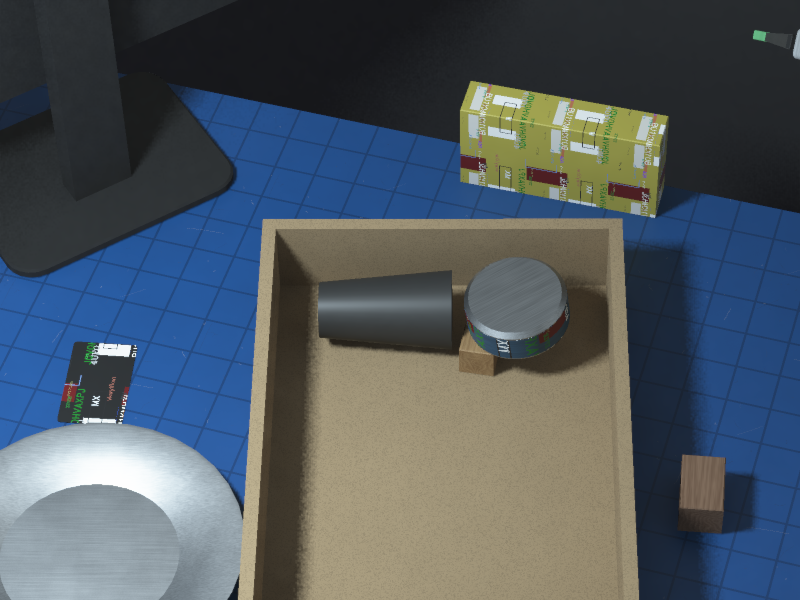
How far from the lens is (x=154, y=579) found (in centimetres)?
225.1

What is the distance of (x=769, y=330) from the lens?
2.41 m

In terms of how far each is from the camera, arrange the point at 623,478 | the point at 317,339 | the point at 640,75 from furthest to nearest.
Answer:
the point at 640,75 > the point at 317,339 > the point at 623,478

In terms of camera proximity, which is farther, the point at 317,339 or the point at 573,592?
the point at 317,339

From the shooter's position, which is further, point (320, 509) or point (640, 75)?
point (640, 75)

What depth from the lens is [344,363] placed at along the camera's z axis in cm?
239.0

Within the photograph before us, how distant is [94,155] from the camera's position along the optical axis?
2.48m

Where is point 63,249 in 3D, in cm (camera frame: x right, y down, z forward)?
(-28.9, -4.3, 247.0)

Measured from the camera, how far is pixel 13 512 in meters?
2.29

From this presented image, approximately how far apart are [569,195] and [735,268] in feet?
0.53

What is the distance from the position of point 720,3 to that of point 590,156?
1.391 ft

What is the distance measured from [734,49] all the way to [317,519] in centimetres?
81.4

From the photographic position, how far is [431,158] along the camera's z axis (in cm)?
254.5

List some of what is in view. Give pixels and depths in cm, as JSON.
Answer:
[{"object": "cup", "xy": [389, 309], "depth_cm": 235.5}, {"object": "box", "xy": [563, 148], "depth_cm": 245.8}]

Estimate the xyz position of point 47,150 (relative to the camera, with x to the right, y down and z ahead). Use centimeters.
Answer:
(-31.3, -13.3, 254.7)

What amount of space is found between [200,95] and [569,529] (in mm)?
584

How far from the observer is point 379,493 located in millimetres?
2302

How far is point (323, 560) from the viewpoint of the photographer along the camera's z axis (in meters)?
2.26
